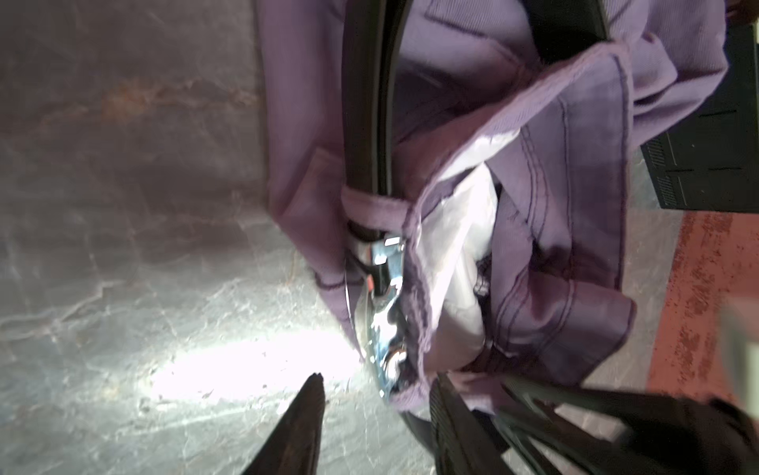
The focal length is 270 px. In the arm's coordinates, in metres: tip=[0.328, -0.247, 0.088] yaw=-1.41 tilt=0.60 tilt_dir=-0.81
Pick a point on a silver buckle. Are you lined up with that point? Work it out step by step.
Silver buckle: at (382, 263)
Going straight down, the gripper lands at: (317, 308)
Error right in the image ≈ 0.012 m
Error up in the image ≈ 0.038 m
Image right, in the arm's axes = (cos(yaw), sin(yaw)) = (cos(-1.41), sin(-1.41)) = (0.160, -0.987)
Image up, in the arm's axes = (-sin(yaw), cos(yaw)) = (0.987, 0.160)
Move = error right × image right + error up × image up = 0.012 × (0.160, -0.987) + 0.038 × (0.987, 0.160) = (0.039, -0.006) m
New position = tip + move = (0.328, -0.247) + (0.039, -0.006) = (0.367, -0.253) m
Length of the move = √(0.039² + (-0.006)²) = 0.039 m
Lined up (within 0.02 m)? 0.039 ≥ 0.02, so no
